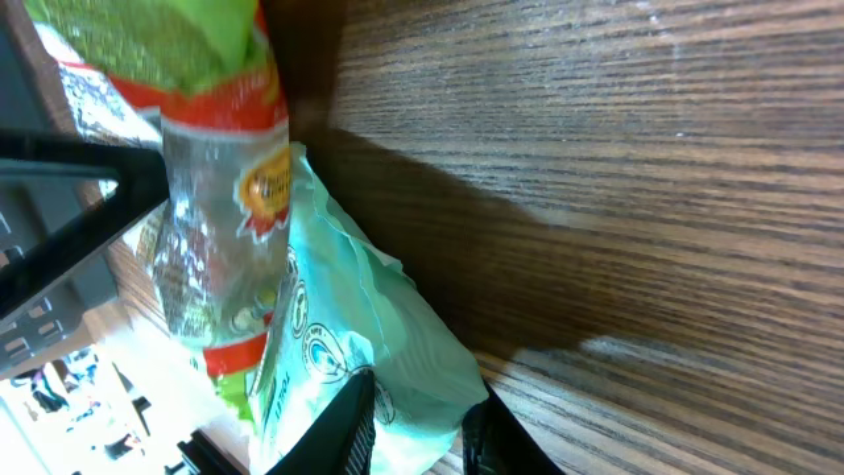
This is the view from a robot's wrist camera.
Please report the distance between the fingertips and the teal packet.
0.8 inches

